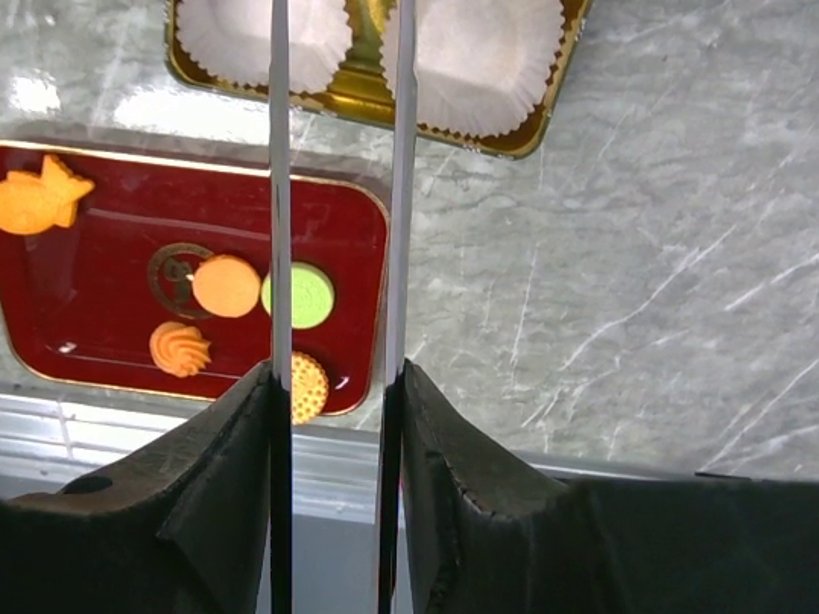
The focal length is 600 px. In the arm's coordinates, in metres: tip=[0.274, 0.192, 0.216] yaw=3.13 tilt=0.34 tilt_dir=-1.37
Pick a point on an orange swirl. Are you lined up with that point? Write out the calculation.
Orange swirl: at (177, 347)
Spot straight below the gripper: (382, 143)
Gap right in the image ≈ -0.131 m
Gap up in the image ≈ -0.132 m
Image right, in the arm's axes = (cos(yaw), sin(yaw)) = (cos(3.13), sin(3.13)) = (-1.000, 0.012)
Image up, in the arm's axes = (-sin(yaw), cos(yaw)) = (-0.012, -1.000)
Move = gap right × image right + gap up × image up = -0.131 × (-1.000, 0.012) + (-0.132) × (-0.012, -1.000) = (0.133, 0.130) m
New position = tip + move = (0.274, 0.192) + (0.133, 0.130) = (0.407, 0.322) m
Distance to move = √(0.133² + 0.130²) = 0.186 m
Lined up (within 0.02 m)? 0.186 ≥ 0.02, so no
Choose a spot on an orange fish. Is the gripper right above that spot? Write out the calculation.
Orange fish: at (29, 202)
Spot straight below the gripper: (382, 143)
Gap right in the image ≈ -0.199 m
Gap up in the image ≈ -0.030 m
Image right, in the arm's axes = (cos(yaw), sin(yaw)) = (cos(3.13), sin(3.13)) = (-1.000, 0.012)
Image up, in the arm's axes = (-sin(yaw), cos(yaw)) = (-0.012, -1.000)
Move = gap right × image right + gap up × image up = -0.199 × (-1.000, 0.012) + (-0.030) × (-0.012, -1.000) = (0.199, 0.028) m
New position = tip + move = (0.274, 0.192) + (0.199, 0.028) = (0.473, 0.220) m
Distance to move = √(0.199² + 0.028²) = 0.201 m
Lined up (within 0.02 m)? 0.201 ≥ 0.02, so no
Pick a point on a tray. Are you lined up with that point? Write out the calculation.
Tray: at (85, 289)
Spot straight below the gripper: (382, 143)
Gap right in the image ≈ -0.190 m
Gap up in the image ≈ -0.096 m
Image right, in the arm's axes = (cos(yaw), sin(yaw)) = (cos(3.13), sin(3.13)) = (-1.000, 0.012)
Image up, in the arm's axes = (-sin(yaw), cos(yaw)) = (-0.012, -1.000)
Move = gap right × image right + gap up × image up = -0.190 × (-1.000, 0.012) + (-0.096) × (-0.012, -1.000) = (0.191, 0.094) m
New position = tip + move = (0.274, 0.192) + (0.191, 0.094) = (0.465, 0.286) m
Distance to move = √(0.191² + 0.094²) = 0.213 m
Lined up (within 0.02 m)? 0.213 ≥ 0.02, so no
